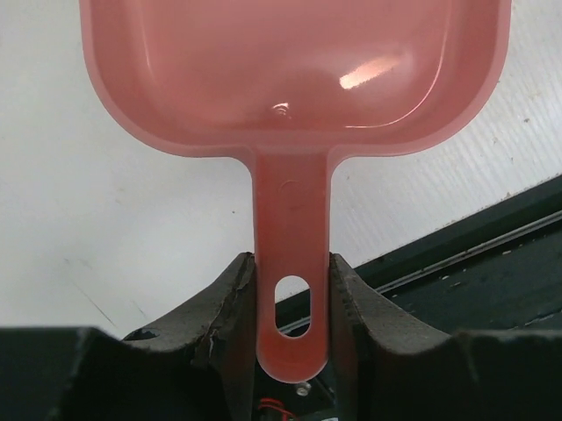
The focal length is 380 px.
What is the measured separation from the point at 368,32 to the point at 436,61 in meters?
0.027

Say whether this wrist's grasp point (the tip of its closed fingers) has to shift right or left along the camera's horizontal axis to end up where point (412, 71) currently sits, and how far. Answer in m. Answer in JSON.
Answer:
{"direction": "right", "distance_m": 0.042}

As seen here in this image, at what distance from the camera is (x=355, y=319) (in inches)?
3.17

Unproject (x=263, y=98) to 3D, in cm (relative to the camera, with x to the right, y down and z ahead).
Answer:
(-0.6, -4.3, 14.8)

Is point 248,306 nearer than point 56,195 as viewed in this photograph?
Yes

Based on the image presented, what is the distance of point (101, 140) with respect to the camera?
0.290 meters

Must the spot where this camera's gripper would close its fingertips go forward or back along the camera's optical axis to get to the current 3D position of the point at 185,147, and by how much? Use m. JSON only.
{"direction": "back", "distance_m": 0.020}

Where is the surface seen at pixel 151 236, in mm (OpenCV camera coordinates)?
(-106, 21, 317)

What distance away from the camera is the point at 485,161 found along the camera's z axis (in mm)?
229

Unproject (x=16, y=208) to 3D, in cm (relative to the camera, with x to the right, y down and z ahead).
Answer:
(-23.0, -0.2, 34.0)

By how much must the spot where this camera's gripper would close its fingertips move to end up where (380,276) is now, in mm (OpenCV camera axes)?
(70, 30, 136)

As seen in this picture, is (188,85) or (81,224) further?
(81,224)

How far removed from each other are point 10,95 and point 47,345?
330mm

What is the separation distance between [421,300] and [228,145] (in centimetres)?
22.1

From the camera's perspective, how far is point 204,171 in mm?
280

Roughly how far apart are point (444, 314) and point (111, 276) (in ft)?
0.936

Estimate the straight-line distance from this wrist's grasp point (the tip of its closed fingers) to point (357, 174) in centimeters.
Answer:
12.1

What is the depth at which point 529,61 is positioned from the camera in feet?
0.662

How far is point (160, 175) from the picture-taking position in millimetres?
290

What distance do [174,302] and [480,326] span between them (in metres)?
0.254

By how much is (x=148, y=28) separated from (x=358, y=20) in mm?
77

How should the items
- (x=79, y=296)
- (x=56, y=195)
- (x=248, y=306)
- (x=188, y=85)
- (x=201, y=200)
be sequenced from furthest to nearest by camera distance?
(x=79, y=296) → (x=56, y=195) → (x=201, y=200) → (x=188, y=85) → (x=248, y=306)

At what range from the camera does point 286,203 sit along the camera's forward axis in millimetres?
124

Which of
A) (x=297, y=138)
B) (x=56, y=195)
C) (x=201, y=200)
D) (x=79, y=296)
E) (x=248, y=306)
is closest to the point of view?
(x=248, y=306)

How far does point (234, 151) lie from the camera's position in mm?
125

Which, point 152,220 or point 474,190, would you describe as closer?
point 474,190

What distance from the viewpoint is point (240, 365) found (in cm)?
8.4
